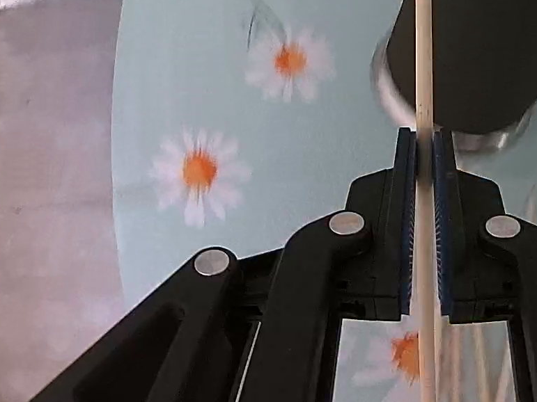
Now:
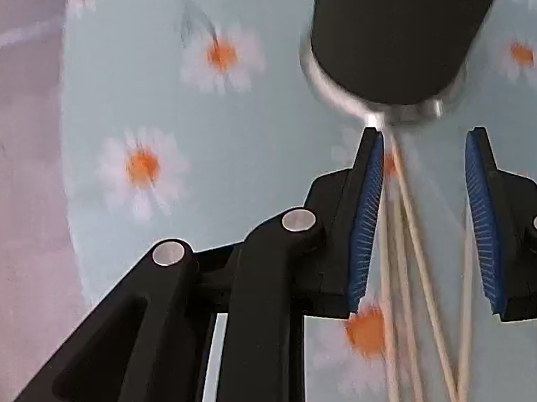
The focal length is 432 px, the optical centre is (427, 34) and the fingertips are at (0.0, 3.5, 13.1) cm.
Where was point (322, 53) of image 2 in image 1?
[397, 70]
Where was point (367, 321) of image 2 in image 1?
[414, 342]
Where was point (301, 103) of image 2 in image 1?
[368, 119]
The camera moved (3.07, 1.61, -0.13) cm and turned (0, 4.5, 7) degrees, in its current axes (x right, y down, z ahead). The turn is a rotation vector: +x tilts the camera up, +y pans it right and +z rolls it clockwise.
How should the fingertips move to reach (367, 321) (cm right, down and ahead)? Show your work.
Match in image 1: (414, 342)
Lens distortion: too large to triangulate
Depth by eye ~ 18.8 cm
Right of the camera ~ -3.2 cm
Down from the camera ~ 15.0 cm
Offset = (right, down, depth) - fingertips = (-3.2, 15.0, 18.8) - (0.0, 3.5, 13.1) = (-3.2, 11.5, 5.7) cm
Would closing now pinch that exact spot? no
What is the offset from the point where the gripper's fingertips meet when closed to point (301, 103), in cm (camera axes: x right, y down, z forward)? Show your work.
Match in image 1: (368, 119)
Lens distortion: too large to triangulate
Depth by eye ~ 26.9 cm
Right of the camera ~ -8.2 cm
Down from the camera ~ 4.4 cm
Offset = (right, down, depth) - fingertips = (-8.2, 4.4, 26.9) - (0.0, 3.5, 13.1) = (-8.2, 0.9, 13.8) cm
Would closing now pinch that exact spot? no
